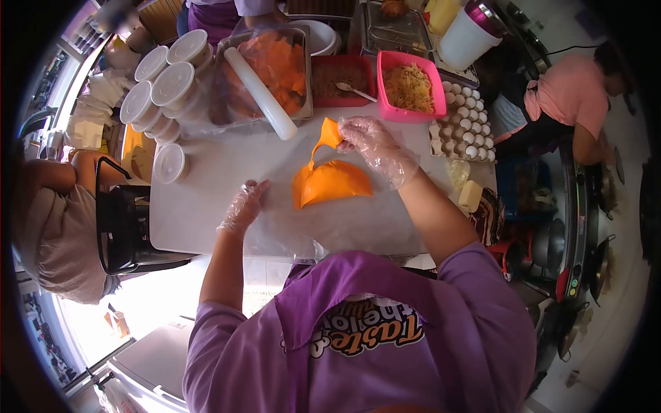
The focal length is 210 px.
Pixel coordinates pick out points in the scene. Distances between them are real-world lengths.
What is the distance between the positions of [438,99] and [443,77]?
17.8cm

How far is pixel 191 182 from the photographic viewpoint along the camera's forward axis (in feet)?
1.66

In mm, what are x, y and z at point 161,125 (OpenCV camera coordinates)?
(-446, -221, 372)

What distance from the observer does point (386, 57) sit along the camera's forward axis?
504 mm

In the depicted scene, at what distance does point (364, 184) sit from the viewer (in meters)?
0.54

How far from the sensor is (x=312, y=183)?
0.53 m

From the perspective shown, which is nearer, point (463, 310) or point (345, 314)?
point (463, 310)

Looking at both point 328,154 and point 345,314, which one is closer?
point 345,314

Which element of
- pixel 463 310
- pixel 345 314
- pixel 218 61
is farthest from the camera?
pixel 218 61

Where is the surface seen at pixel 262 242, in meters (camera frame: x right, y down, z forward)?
(-0.186, 0.080, 0.519)

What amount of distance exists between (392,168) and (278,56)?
1.307 ft

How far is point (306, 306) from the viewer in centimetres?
24.0

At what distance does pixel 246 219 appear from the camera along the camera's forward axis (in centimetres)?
45.5

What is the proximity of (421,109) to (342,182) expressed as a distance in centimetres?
31.7

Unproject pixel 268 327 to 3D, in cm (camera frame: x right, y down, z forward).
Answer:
(-8.2, 14.3, 22.5)

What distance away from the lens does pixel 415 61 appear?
491mm

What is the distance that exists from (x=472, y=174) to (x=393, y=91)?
0.38 meters

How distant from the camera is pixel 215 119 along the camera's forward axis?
1.241 ft

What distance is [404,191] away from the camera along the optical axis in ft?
1.11

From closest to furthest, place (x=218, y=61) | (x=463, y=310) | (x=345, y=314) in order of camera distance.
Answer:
(x=463, y=310) < (x=345, y=314) < (x=218, y=61)

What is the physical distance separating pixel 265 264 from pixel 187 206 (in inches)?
30.58

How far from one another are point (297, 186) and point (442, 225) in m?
0.36
